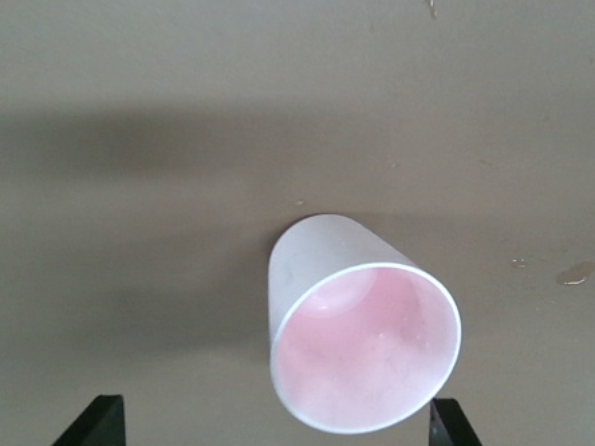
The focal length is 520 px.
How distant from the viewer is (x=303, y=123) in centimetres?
24.2

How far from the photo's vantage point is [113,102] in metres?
0.223

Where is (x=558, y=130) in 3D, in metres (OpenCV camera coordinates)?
(0.138, -0.049, 0.269)

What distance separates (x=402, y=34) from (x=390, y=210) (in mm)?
87

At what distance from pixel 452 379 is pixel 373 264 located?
0.558 ft

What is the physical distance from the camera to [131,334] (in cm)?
26.4

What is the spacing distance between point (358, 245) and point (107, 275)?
0.123 metres

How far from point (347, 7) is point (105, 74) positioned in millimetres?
108

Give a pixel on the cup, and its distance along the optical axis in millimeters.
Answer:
[363, 328], 256 millimeters

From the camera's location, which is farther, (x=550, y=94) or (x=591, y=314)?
(x=591, y=314)

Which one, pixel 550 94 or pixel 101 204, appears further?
pixel 550 94

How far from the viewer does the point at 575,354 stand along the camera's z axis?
1.086ft

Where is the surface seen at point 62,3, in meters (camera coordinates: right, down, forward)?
(-0.093, -0.087, 0.206)

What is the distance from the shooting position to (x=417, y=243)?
0.278 metres

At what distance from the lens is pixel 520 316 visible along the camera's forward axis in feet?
1.018

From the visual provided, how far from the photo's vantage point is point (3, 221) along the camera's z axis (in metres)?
0.232

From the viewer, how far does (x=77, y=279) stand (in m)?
0.248

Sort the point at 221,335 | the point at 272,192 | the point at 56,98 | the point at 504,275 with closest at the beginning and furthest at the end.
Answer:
the point at 56,98 → the point at 272,192 → the point at 221,335 → the point at 504,275
